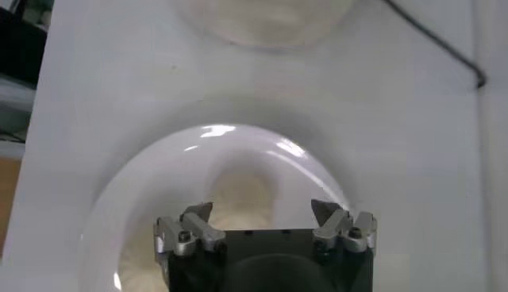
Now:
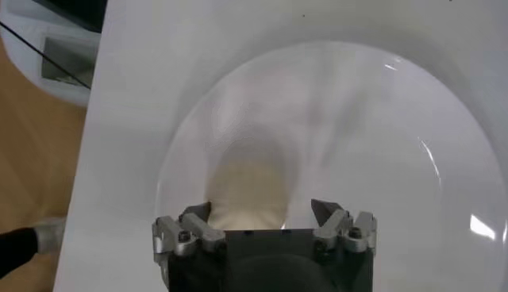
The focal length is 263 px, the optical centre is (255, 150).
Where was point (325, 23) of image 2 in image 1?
[216, 108]
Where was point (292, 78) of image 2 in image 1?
[188, 155]
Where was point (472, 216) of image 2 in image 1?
hidden
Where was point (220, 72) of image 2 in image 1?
[133, 152]
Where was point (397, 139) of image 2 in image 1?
[277, 195]
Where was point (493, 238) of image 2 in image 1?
hidden
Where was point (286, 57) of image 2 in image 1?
[182, 141]
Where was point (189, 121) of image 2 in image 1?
[103, 198]
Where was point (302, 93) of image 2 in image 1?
[198, 166]
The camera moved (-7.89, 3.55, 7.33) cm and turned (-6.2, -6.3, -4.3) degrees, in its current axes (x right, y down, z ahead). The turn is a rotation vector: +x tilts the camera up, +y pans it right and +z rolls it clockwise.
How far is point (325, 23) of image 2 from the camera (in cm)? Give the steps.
Match in image 1: (216, 108)
Lens distortion: small
With the camera's turn undone = (216, 108) rotated by (6.2, 6.3, 4.3) degrees = (249, 77)
Shift in x = 249 - 325 = -76 px
Pixels from centre = 249 - 255 = -6 px
Depth = (focal length * move right - pixels from centre * move ahead) / shift = (263 * (-7.89) - (-6) * 7.33) / (-76) = (-2075.07 - (-43.98)) / (-76) = -2031.09 / (-76) = 26.7 cm
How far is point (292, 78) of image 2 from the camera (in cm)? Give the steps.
Match in image 1: (188, 155)
Lens distortion: small
With the camera's turn undone = (188, 155) rotated by (6.2, 6.3, 4.3) degrees = (219, 123)
Shift in x = 219 - 292 = -73 px
Pixels from centre = 219 - 255 = -36 px
Depth = (focal length * move right - pixels from centre * move ahead) / shift = (263 * (-7.89) - (-36) * 7.33) / (-73) = (-2075.07 - (-263.88)) / (-73) = -1811.19 / (-73) = 24.8 cm
